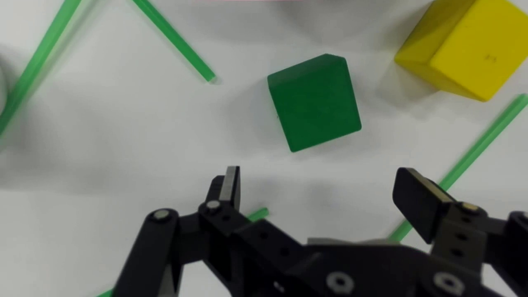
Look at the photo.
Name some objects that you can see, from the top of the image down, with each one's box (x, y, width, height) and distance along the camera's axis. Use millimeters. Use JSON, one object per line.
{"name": "yellow cube", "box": [395, 0, 133, 101], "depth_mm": 169}
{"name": "green straw", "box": [132, 0, 84, 82], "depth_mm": 216}
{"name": "green straw", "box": [0, 0, 81, 135], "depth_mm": 228}
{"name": "green cube", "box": [268, 54, 94, 98], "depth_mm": 178}
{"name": "green straw", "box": [388, 94, 140, 147], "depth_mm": 230}
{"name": "green straw", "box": [98, 207, 171, 90], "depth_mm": 268}

